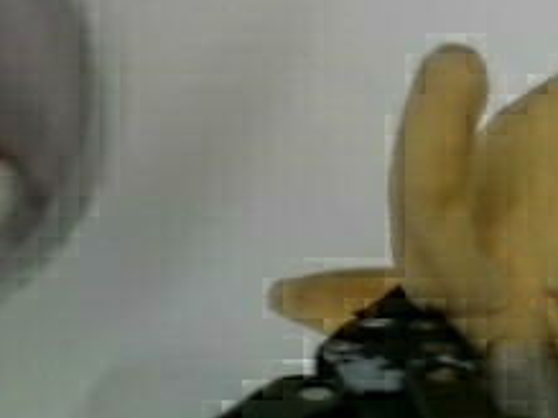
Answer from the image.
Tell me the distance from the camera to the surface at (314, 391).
0.109 m
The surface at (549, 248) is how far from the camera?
0.156 m
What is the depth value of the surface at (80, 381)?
0.396 m
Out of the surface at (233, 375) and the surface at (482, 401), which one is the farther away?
The surface at (233, 375)
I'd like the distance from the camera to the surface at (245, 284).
0.388 m
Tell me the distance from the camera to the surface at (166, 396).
0.392 m
